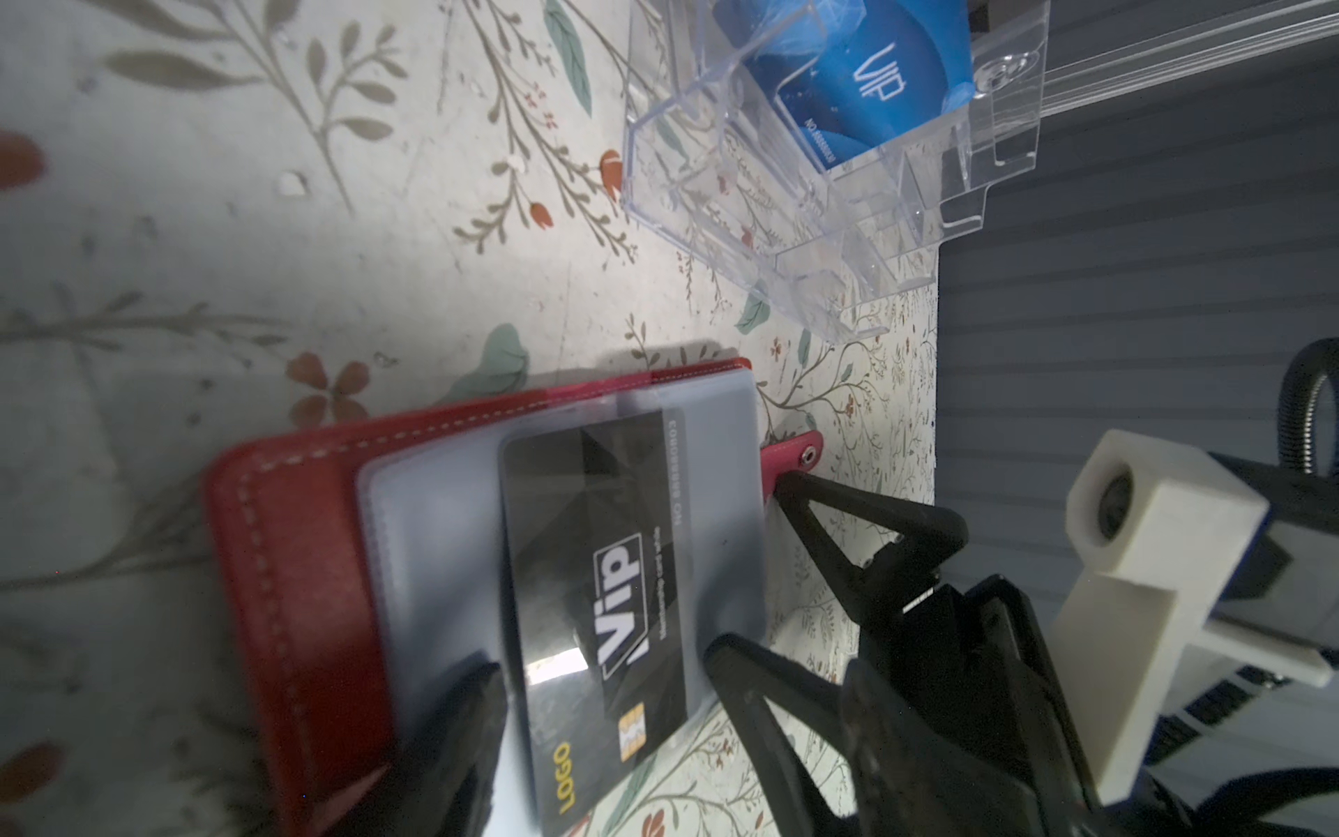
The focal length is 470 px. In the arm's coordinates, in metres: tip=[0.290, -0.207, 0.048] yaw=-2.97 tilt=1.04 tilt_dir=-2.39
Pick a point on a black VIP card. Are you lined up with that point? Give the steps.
Black VIP card: pixel (588, 478)
Going straight down, the gripper lands at: (593, 655)
Error right in the picture ≈ -0.003 m
Error up in the picture ≈ 0.038 m
Picture right, in the arm's axes = (cos(yaw), sin(yaw)) = (cos(-2.97), sin(-2.97)) = (-0.985, -0.171)
Picture up, in the arm's axes = (-sin(yaw), cos(yaw)) = (0.171, -0.985)
Move = error right × picture right + error up × picture up = -0.003 × (-0.985, -0.171) + 0.038 × (0.171, -0.985) = (0.009, -0.037) m
New position = tip + move = (0.290, -0.207) + (0.009, -0.037) = (0.299, -0.244) m
Length of the move = √(0.009² + (-0.037)²) = 0.038 m
Lined up (within 0.02 m)? 0.038 ≥ 0.02, so no
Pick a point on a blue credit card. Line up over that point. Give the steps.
Blue credit card: pixel (867, 77)
Going straight down, the gripper lands at: (593, 655)
Error right in the picture ≈ 0.073 m
Error up in the picture ≈ 0.150 m
Picture right, in the arm's axes = (cos(yaw), sin(yaw)) = (cos(-2.97), sin(-2.97)) = (-0.985, -0.171)
Picture up, in the arm's axes = (-sin(yaw), cos(yaw)) = (0.171, -0.985)
Move = error right × picture right + error up × picture up = 0.073 × (-0.985, -0.171) + 0.150 × (0.171, -0.985) = (-0.046, -0.160) m
New position = tip + move = (0.290, -0.207) + (-0.046, -0.160) = (0.244, -0.367) m
Length of the move = √((-0.046)² + (-0.160)²) = 0.166 m
Lined up before moving (within 0.02 m)? 0.166 ≥ 0.02, so no
